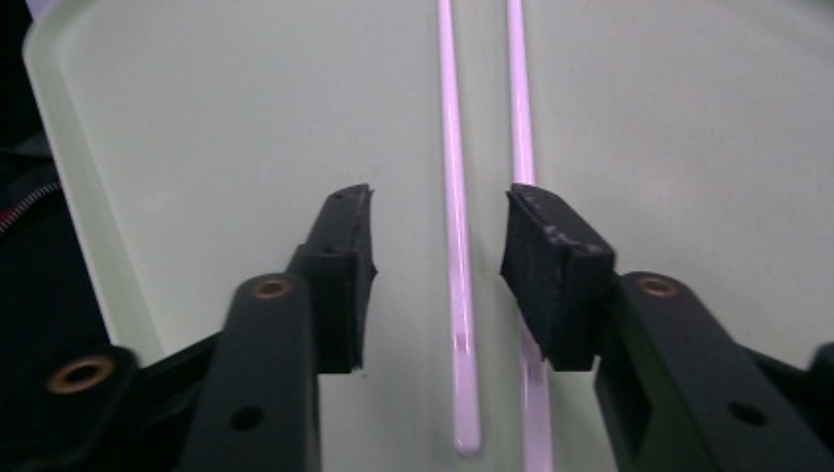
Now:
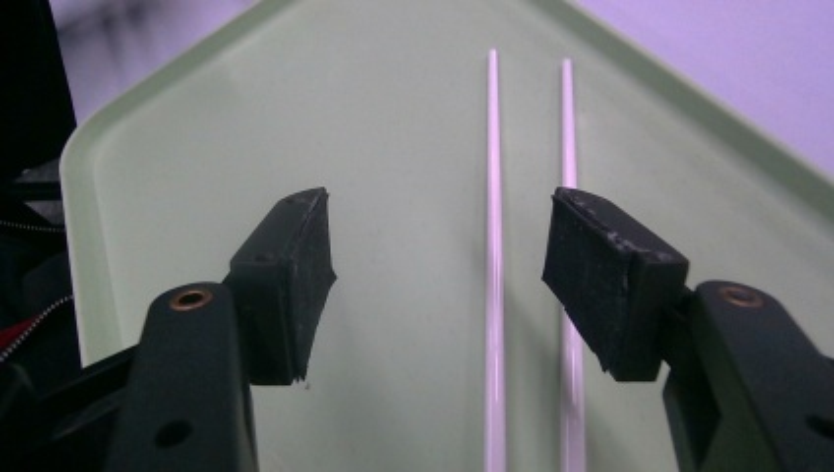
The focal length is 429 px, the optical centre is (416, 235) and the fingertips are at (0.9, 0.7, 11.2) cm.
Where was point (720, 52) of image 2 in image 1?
out of view
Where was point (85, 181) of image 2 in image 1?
[55, 79]
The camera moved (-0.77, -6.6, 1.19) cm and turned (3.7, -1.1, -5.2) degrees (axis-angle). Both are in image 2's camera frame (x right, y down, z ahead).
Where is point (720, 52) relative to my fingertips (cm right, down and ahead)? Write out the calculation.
Match in image 1: out of view, so can't triangulate
Depth ~ 17.6 cm
Right of the camera ~ 12.7 cm
Down from the camera ~ -7.6 cm
From the fingertips = (right, down, depth) - fingertips = (12.7, -7.6, 17.6) - (0.9, 0.7, 11.2) = (11.8, -8.3, 6.4) cm
Between the fingers? no
